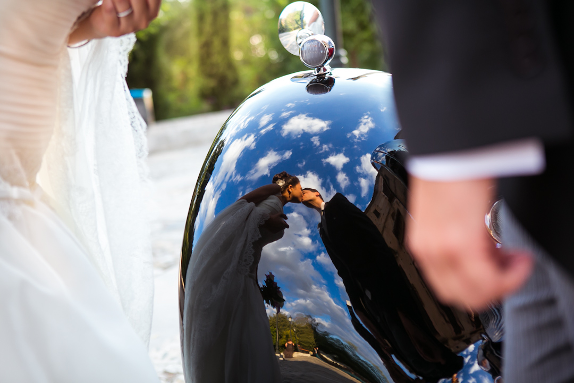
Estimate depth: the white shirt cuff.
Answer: That's 46.0 cm.
